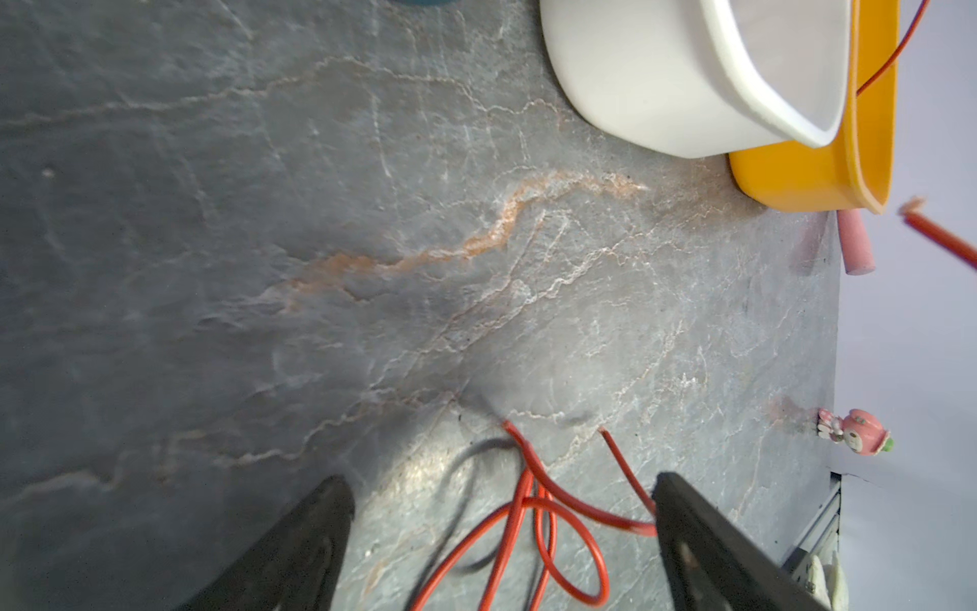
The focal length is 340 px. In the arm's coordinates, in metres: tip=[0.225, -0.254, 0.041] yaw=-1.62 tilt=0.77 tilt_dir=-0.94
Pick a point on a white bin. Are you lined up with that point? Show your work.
White bin: at (697, 77)
Going straight down, the gripper lands at: (440, 459)
Offset right in the picture ≈ 0.056 m
Offset up in the picture ≈ 0.114 m
Picture right, in the arm's axes = (cos(yaw), sin(yaw)) = (cos(-1.62), sin(-1.62)) = (-0.049, -0.999)
Picture up, in the arm's axes = (-sin(yaw), cos(yaw)) = (0.999, -0.049)
Move = offset right · picture right + offset up · picture up = 0.056 · (-0.049, -0.999) + 0.114 · (0.999, -0.049) = (0.111, -0.062) m
New position = tip + move = (0.225, -0.254) + (0.111, -0.062) = (0.336, -0.316) m
Distance to move = √(0.111² + (-0.062)²) = 0.127 m
Lined up (within 0.02 m)? 0.127 ≥ 0.02, so no
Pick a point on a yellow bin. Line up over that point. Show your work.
Yellow bin: at (839, 176)
Going straight down, the gripper lands at: (440, 459)
Offset right in the picture ≈ 0.225 m
Offset up in the picture ≈ 0.117 m
Picture right, in the arm's axes = (cos(yaw), sin(yaw)) = (cos(-1.62), sin(-1.62)) = (-0.049, -0.999)
Picture up, in the arm's axes = (-sin(yaw), cos(yaw)) = (0.999, -0.049)
Move = offset right · picture right + offset up · picture up = 0.225 · (-0.049, -0.999) + 0.117 · (0.999, -0.049) = (0.106, -0.231) m
New position = tip + move = (0.225, -0.254) + (0.106, -0.231) = (0.331, -0.485) m
Distance to move = √(0.106² + (-0.231)²) = 0.254 m
Lined up to begin with (within 0.02 m)? 0.254 ≥ 0.02, so no
